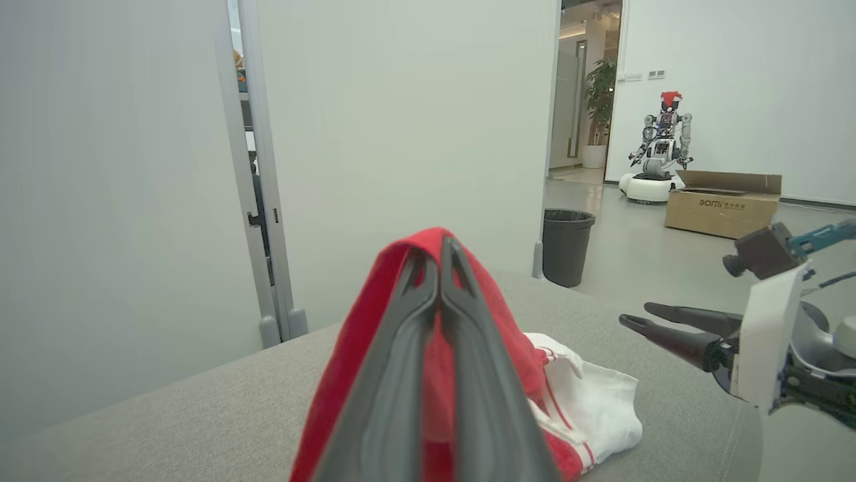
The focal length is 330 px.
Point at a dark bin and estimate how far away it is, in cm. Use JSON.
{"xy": [566, 246], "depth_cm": 141.6}
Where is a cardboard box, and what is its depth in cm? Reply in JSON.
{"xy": [721, 203], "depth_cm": 215.7}
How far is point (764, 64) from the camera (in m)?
2.923
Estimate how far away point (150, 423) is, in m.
0.342
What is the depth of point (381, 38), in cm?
86.1
